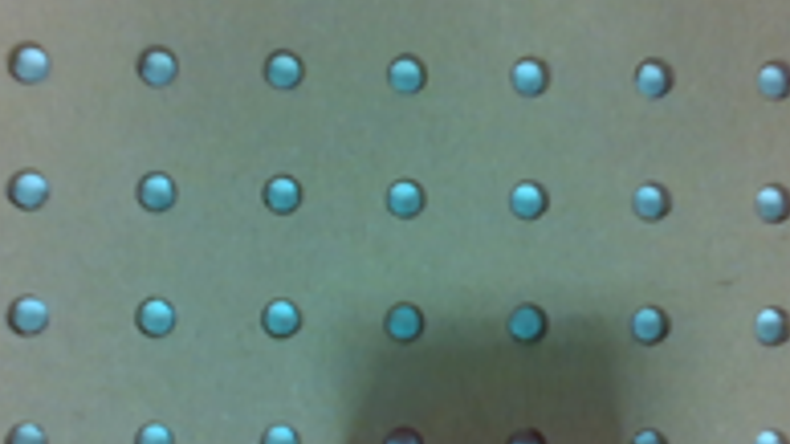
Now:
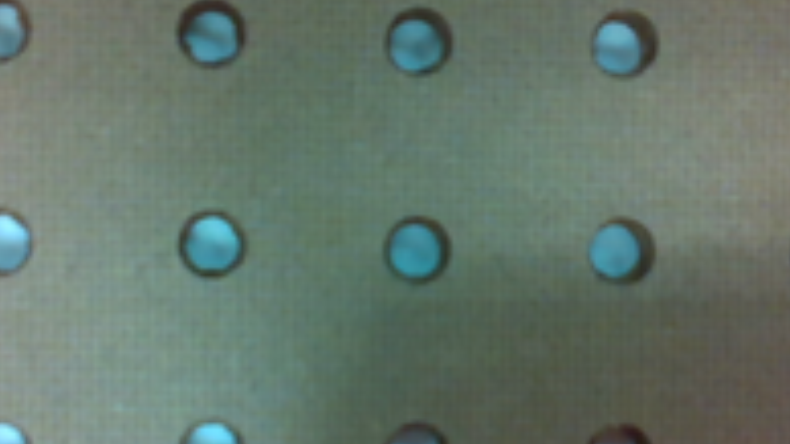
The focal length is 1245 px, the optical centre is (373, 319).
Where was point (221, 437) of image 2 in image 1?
[286, 434]
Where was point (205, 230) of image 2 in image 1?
[277, 309]
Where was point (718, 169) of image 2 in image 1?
[586, 274]
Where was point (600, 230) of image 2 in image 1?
[516, 310]
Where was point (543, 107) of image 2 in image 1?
[480, 238]
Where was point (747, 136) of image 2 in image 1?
[603, 255]
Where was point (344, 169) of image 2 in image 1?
[360, 274]
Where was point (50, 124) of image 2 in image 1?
[187, 248]
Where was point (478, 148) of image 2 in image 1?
[441, 262]
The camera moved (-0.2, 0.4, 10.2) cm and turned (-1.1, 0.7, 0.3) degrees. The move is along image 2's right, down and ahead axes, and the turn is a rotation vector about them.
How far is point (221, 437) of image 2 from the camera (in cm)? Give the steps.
Same point in image 1: (286, 434)
Lens distortion: small
With the camera's turn undone = (286, 434) rotated by (1.1, -0.7, -0.3) degrees = (271, 411)
Parallax in x = 271 - 221 = 50 px
Pixels from centre = 271 - 373 = -102 px
Depth = (focal length * move right - pixels from centre * move ahead) / parallax = (1245 * (-0.2) - (-102) * 10.2) / 50 = (-249 - (-1040.4)) / 50 = 791.4 / 50 = 15.8 cm
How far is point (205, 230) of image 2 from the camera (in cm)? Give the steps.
Same point in image 1: (277, 309)
Lens distortion: small
With the camera's turn undone = (277, 309) rotated by (1.1, -0.7, -0.3) degrees = (262, 286)
Parallax in x = 262 - 205 = 57 px
Pixels from centre = 262 - 373 = -111 px
Depth = (focal length * move right - pixels from centre * move ahead) / parallax = (1245 * (-0.2) - (-111) * 10.2) / 57 = (-249 - (-1132.2)) / 57 = 883.2 / 57 = 15.5 cm
